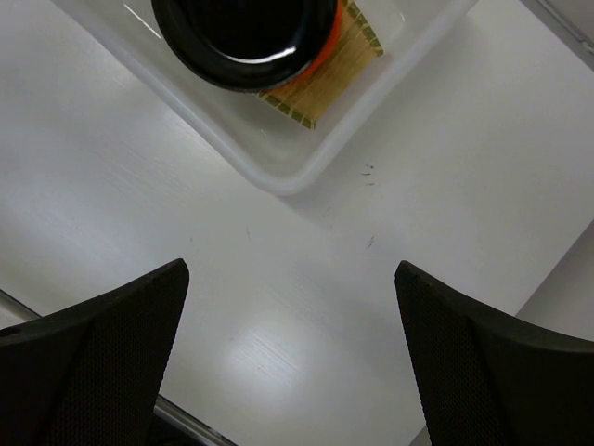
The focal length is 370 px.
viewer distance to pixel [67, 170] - 44 cm
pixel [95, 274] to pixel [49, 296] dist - 6 cm
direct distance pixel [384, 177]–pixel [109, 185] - 35 cm
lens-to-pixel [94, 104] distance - 44 cm
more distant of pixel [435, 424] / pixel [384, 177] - Pixel [384, 177]
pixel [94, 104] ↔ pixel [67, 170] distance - 9 cm
